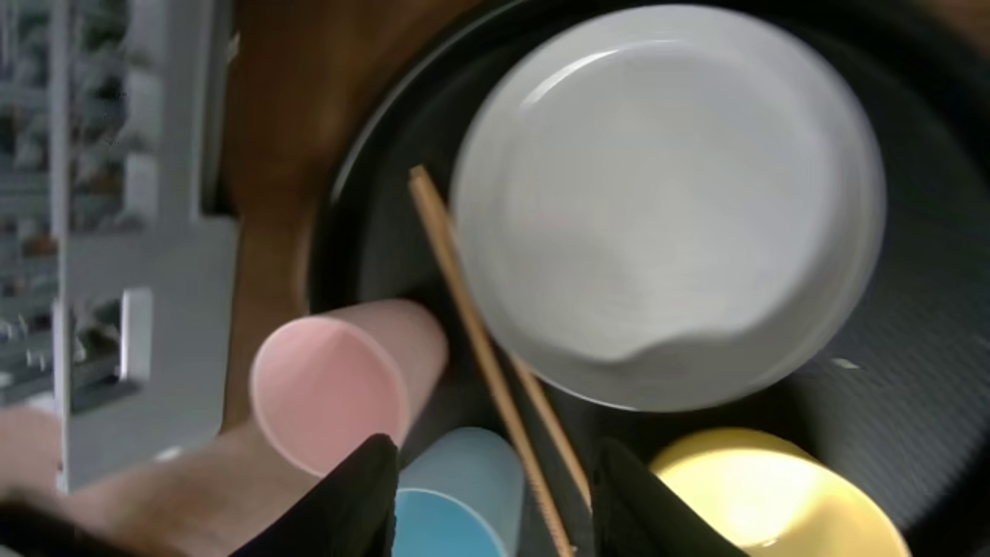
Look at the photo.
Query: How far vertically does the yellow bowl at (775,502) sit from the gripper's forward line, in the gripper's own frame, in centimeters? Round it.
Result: Estimate: 14 centimeters down.
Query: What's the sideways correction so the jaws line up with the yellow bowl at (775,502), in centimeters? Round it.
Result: Probably 15 centimeters to the right.
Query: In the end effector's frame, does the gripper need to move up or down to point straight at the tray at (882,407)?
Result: In the end effector's frame, pointing straight at the tray at (882,407) requires the gripper to move down.
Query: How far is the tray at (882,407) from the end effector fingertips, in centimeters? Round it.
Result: 24 centimeters in a straight line.
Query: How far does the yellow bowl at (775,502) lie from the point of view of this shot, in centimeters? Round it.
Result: The camera is 26 centimeters from the yellow bowl at (775,502).
